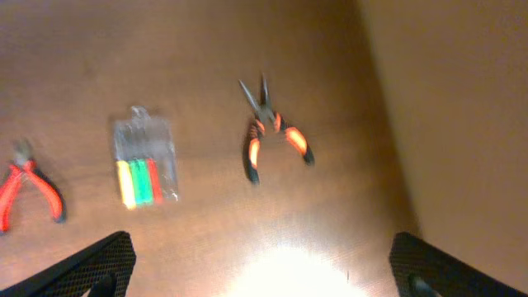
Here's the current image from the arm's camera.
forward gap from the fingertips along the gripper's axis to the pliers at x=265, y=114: 0.329 meters
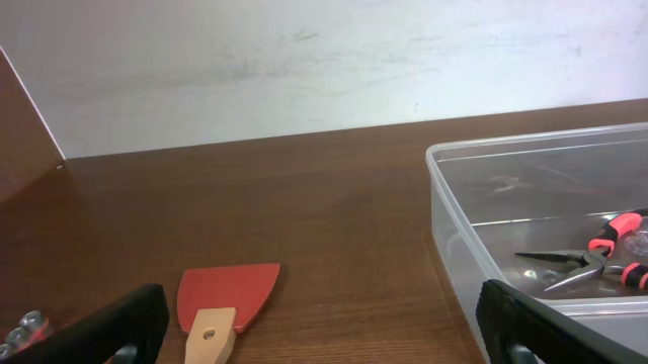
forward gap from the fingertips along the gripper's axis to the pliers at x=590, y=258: 0.155 meters
